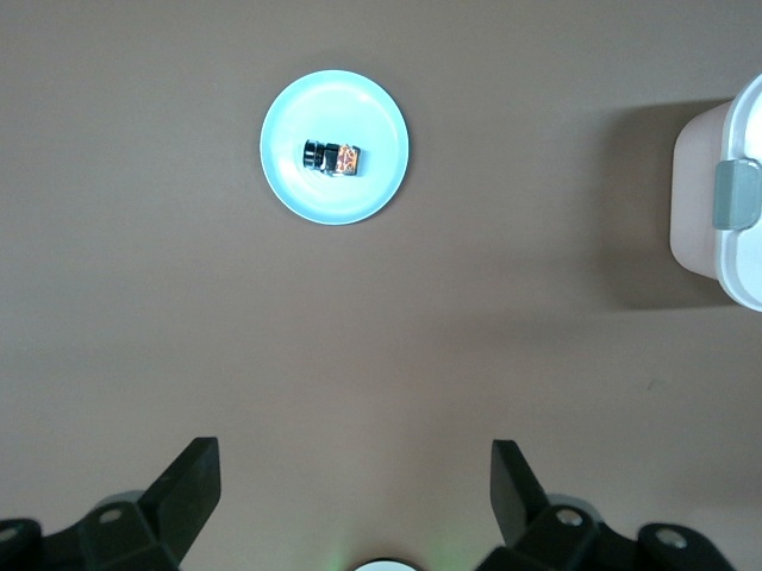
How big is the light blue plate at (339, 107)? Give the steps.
Real size ~ 18.6 cm
Opposite edges: (333, 70), (333, 224)
Size in the image = 224 - 70 = 154 px
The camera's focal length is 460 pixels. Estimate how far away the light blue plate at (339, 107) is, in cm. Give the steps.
Distance = focal length * real size / size in the image = 460 * 18.6 / 154 = 55.6 cm
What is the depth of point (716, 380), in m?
0.622
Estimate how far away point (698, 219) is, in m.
0.505
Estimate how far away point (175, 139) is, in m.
0.596
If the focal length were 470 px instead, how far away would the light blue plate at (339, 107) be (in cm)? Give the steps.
Distance = focal length * real size / size in the image = 470 * 18.6 / 154 = 56.8 cm
